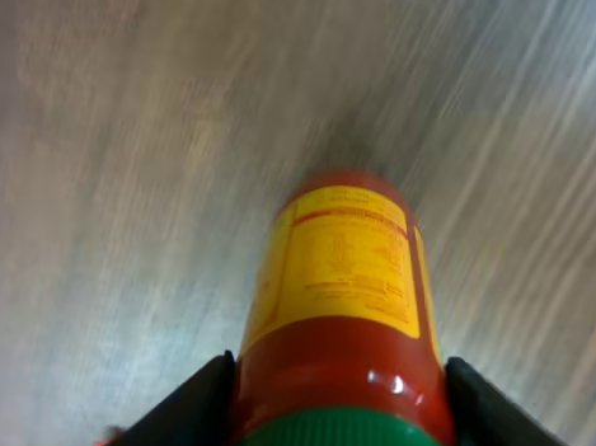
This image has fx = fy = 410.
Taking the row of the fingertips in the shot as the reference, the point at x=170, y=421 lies below it.
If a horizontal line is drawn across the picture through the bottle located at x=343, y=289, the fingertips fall below it.
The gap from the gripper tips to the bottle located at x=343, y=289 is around 0.02 meters.
